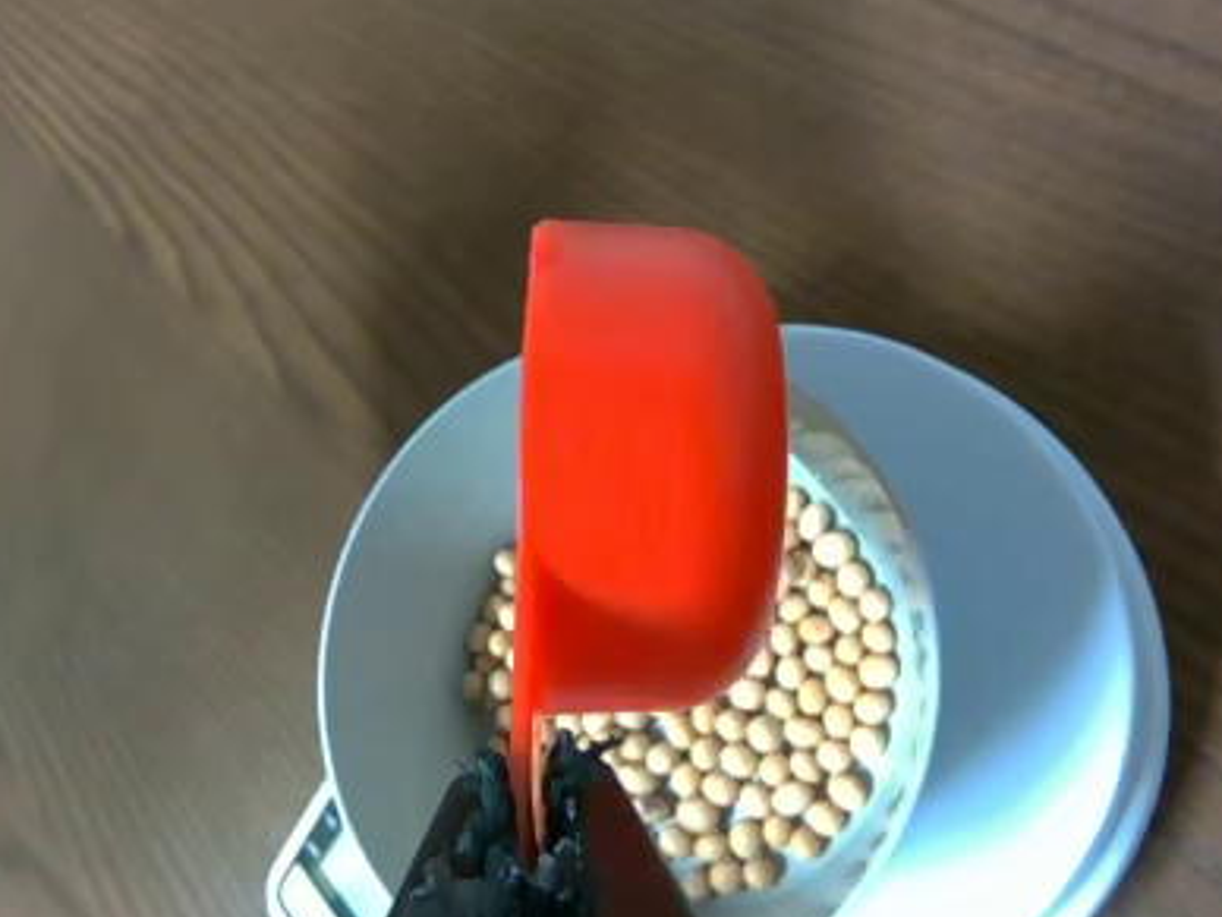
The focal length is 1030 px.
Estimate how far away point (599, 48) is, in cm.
32.6
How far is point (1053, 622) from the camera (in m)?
0.184
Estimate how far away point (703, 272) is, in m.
0.110
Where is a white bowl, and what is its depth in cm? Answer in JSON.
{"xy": [404, 729], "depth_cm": 21.8}
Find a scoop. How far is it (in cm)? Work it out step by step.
Position in the image: (650, 351)
Edges: (520, 529), (778, 538)
Span in pixels = √((778 − 520)² + (538 − 529)²) = 258 px
True span ≈ 2.6 cm
Distance = focal length × true span / span in pixels = 1030 × 2.6 / 258 = 10.4 cm
